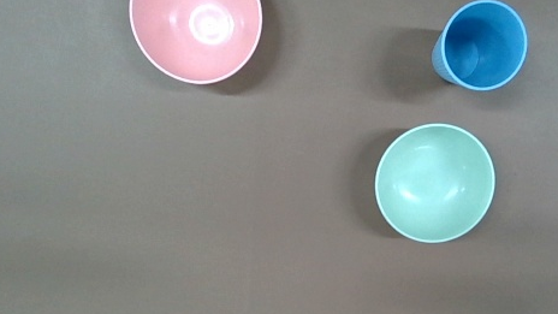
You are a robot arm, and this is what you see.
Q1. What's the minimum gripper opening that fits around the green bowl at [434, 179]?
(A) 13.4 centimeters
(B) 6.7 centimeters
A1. (A)

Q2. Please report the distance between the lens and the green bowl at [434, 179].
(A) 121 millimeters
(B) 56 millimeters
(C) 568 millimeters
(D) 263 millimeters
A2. (C)

